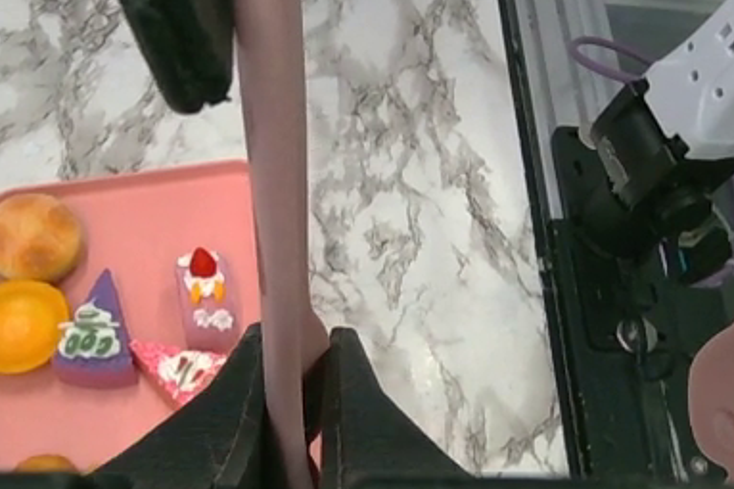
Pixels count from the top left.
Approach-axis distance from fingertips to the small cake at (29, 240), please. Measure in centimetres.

23.6 cm.

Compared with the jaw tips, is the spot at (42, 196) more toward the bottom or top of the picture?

The spot at (42, 196) is nearer the top of the picture than the jaw tips.

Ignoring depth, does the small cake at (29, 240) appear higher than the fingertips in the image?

Yes.

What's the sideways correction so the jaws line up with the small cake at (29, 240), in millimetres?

It's 194 mm to the left.

